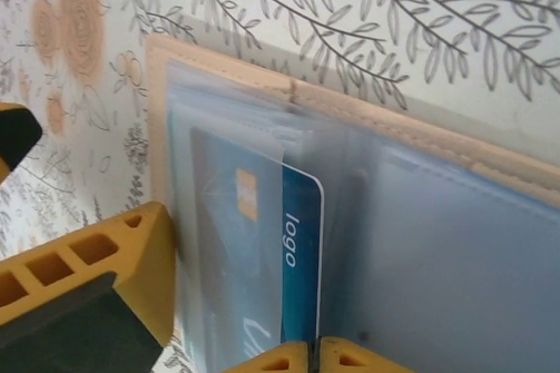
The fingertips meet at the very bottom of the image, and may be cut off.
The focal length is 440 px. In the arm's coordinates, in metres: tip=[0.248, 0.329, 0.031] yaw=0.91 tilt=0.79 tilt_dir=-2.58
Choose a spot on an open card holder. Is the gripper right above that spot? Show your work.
Open card holder: pixel (511, 294)
Going straight down, the gripper lands at: (354, 339)
Offset right in the picture ≈ 0.034 m
Offset up in the picture ≈ 0.020 m
Picture right, in the arm's axes = (cos(yaw), sin(yaw)) = (cos(0.91), sin(0.91)) = (0.614, 0.790)
Picture up, in the arm's axes = (-sin(yaw), cos(yaw)) = (-0.790, 0.614)
Move = offset right × picture right + offset up × picture up = 0.034 × (0.614, 0.790) + 0.020 × (-0.790, 0.614) = (0.005, 0.039) m
New position = tip + move = (0.248, 0.329) + (0.005, 0.039) = (0.253, 0.368) m
Distance to move = √(0.005² + 0.039²) = 0.039 m
Lined up (within 0.02 m)? 0.039 ≥ 0.02, so no
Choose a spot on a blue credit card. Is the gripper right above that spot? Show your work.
Blue credit card: pixel (301, 261)
Going straight down, the gripper lands at: (354, 339)
Offset right in the picture ≈ -0.006 m
Offset up in the picture ≈ 0.021 m
Picture right, in the arm's axes = (cos(yaw), sin(yaw)) = (cos(0.91), sin(0.91)) = (0.614, 0.790)
Picture up, in the arm's axes = (-sin(yaw), cos(yaw)) = (-0.790, 0.614)
Move = offset right × picture right + offset up × picture up = -0.006 × (0.614, 0.790) + 0.021 × (-0.790, 0.614) = (-0.020, 0.008) m
New position = tip + move = (0.248, 0.329) + (-0.020, 0.008) = (0.228, 0.337) m
Distance to move = √((-0.020)² + 0.008²) = 0.022 m
Lined up (within 0.02 m)? 0.022 ≥ 0.02, so no
